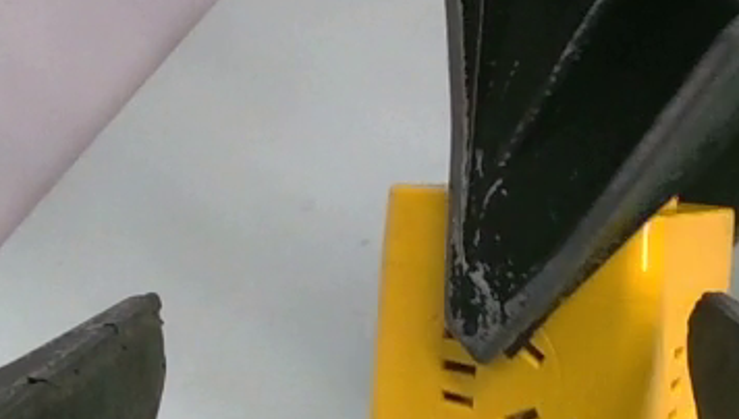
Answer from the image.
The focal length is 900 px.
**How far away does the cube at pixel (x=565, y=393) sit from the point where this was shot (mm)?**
About 162 mm from the camera.

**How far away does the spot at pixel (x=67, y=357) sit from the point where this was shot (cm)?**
The spot at pixel (x=67, y=357) sits about 11.4 cm away.

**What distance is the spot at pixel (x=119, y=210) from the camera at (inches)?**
Somewhere near 26.0 in.

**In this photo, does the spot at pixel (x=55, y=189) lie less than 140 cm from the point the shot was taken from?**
yes

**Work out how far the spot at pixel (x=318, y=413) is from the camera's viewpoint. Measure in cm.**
About 53.8 cm from the camera.

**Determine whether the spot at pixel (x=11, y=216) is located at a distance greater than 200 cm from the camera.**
no

